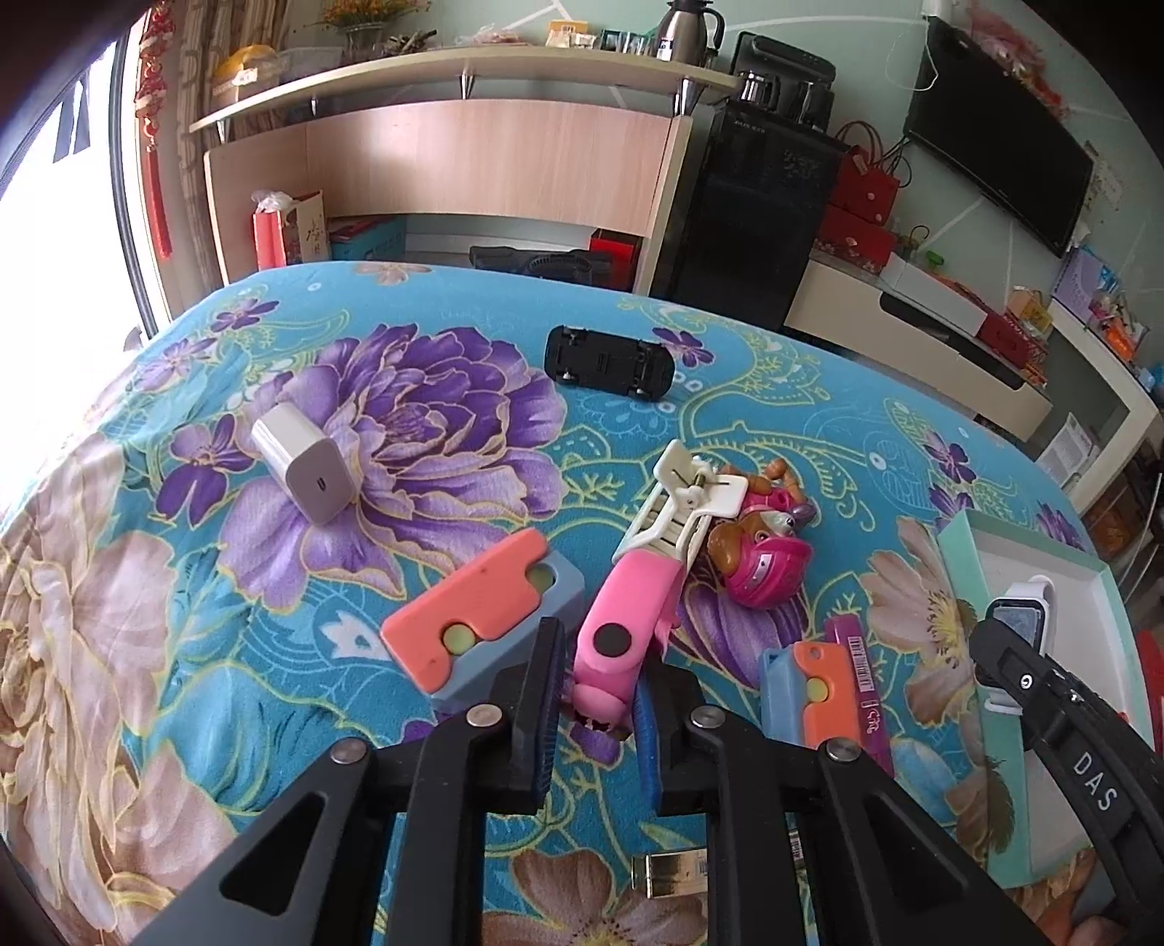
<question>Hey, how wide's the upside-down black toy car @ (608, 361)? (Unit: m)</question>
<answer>That'd be about 0.034 m.</answer>
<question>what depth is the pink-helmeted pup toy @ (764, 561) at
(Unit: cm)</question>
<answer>Around 16.1 cm.</answer>
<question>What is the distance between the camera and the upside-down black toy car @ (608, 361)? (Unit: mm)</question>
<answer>I'd estimate 244 mm.</answer>
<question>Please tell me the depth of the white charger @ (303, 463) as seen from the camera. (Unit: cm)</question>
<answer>Roughly 15.0 cm.</answer>
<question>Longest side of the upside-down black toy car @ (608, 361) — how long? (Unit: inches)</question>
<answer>It comes to about 3.0 in.</answer>
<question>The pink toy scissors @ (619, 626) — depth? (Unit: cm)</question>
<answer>It's 10.1 cm away.</answer>
